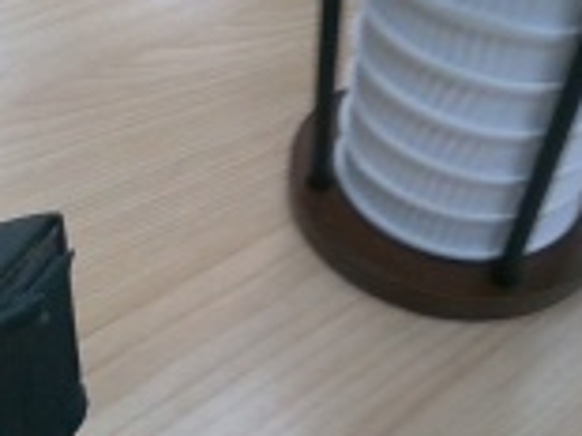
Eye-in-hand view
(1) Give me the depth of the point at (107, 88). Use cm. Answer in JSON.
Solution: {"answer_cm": 30.4}
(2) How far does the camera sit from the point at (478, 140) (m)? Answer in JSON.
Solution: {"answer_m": 0.206}
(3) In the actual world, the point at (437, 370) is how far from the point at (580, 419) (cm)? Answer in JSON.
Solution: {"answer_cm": 4.0}
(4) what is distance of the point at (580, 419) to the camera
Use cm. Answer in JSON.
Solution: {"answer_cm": 21.5}
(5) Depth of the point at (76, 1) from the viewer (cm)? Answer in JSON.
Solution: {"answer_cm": 34.4}
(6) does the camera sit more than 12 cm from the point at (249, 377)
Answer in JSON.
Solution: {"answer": true}
